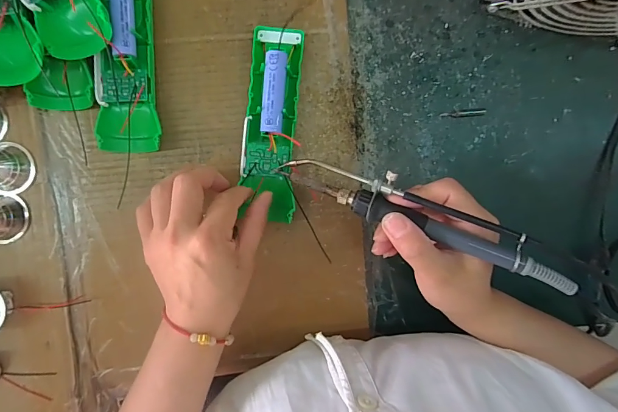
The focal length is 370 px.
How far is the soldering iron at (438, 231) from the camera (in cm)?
25.6
